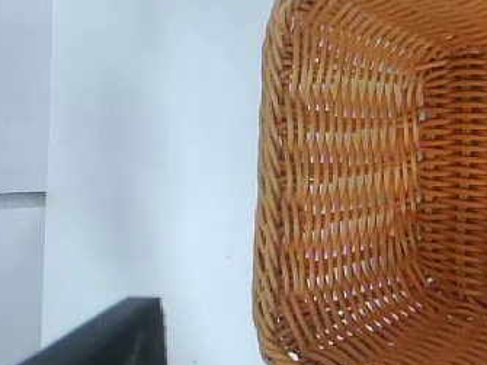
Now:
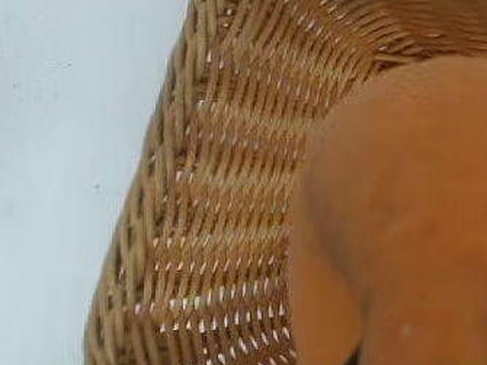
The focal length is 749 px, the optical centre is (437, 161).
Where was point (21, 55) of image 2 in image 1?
[218, 137]
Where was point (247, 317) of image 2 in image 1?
[370, 286]
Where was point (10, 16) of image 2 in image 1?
[207, 112]
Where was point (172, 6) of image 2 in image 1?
hidden
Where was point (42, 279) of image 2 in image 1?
hidden
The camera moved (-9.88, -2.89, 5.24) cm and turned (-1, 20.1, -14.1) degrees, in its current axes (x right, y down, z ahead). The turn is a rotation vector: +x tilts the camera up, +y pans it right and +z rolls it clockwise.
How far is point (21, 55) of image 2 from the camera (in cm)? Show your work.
Same point in image 1: (218, 137)
Lens distortion: too large to triangulate
Depth by eye ≈ 38.3 cm
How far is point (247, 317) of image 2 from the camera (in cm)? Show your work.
Same point in image 1: (370, 286)
Lens distortion: small
Without the rotation = (370, 286) rotated by (1, -20.1, 14.1) degrees = (56, 228)
Parallax in x = 56 - 247 = -191 px
Pixels from centre = 56 - 437 = -381 px
Depth = (focal length * move right - pixels from centre * move ahead) / parallax = (749 * (-9.88) - (-381) * 5.24) / (-191) = (-7400.12 - (-1996.44)) / (-191) = -5403.68 / (-191) = 28.3 cm
